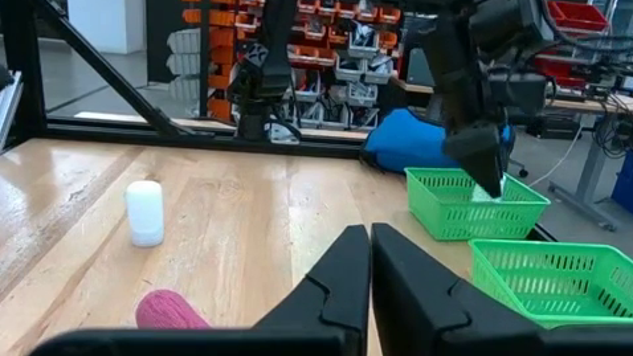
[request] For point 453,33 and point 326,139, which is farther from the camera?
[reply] point 326,139
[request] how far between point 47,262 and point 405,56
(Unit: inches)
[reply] 82.5 inches
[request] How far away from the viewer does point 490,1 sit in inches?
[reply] 16.7 inches
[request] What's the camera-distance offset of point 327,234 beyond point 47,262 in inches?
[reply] 4.0 inches
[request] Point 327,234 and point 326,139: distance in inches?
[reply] 13.0 inches
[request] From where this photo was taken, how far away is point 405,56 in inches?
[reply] 87.7 inches
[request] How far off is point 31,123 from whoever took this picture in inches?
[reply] 27.6 inches
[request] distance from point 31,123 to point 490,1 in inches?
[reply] 27.8 inches
